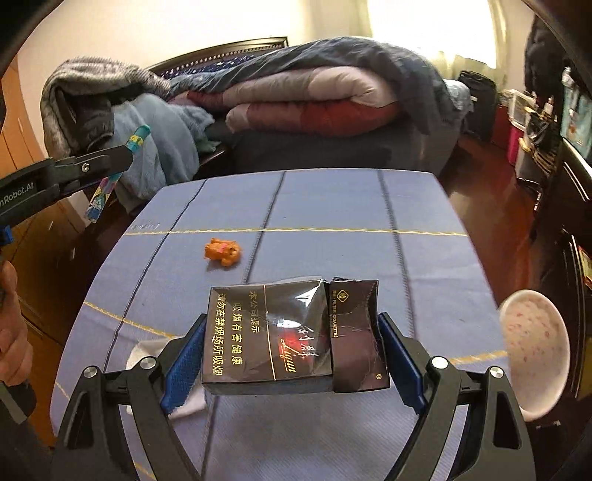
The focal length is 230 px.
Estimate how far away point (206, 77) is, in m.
0.703
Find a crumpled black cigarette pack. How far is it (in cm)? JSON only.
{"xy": [292, 337], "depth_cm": 9.2}
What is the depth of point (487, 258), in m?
0.729
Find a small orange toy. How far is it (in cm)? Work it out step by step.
Position in the image: (223, 252)
Edge pixels: (204, 249), (241, 256)
Apparent size = √((241 − 204)² + (256 − 249)²) = 38 px
True size ≈ 4.4 cm
Depth = focal length × true size / apparent size = 230 × 4.4 / 38 = 26.6 cm
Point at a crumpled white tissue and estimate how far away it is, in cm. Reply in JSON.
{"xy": [142, 350], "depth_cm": 16.0}
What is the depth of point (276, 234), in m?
0.276
